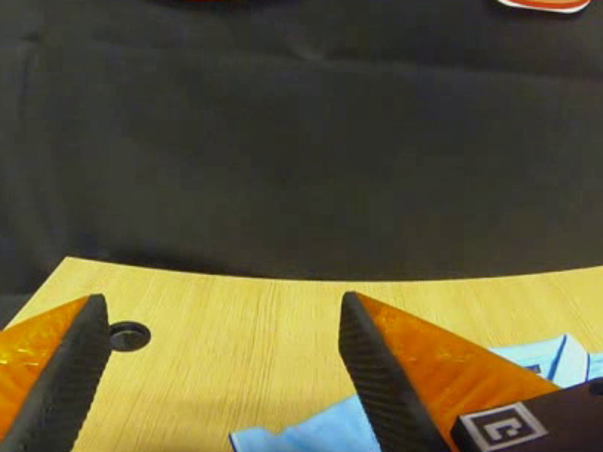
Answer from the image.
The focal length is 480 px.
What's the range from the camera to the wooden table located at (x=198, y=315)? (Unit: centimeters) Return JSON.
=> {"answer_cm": 55.9}
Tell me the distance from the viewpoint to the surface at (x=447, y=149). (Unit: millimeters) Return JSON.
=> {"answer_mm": 494}
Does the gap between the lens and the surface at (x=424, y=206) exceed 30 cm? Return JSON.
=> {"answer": true}
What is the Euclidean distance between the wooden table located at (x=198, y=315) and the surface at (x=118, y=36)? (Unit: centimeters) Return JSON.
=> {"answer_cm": 38.0}
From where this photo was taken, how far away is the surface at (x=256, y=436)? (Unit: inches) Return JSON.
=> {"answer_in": 16.1}
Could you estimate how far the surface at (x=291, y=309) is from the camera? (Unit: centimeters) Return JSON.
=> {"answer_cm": 58.3}
